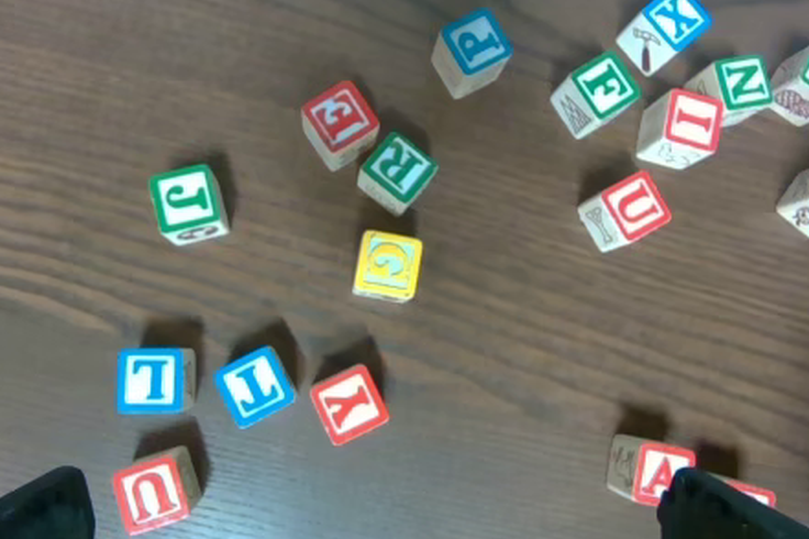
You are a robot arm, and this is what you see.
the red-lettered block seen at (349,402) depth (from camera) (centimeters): 28.6
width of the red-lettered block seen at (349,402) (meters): 0.030
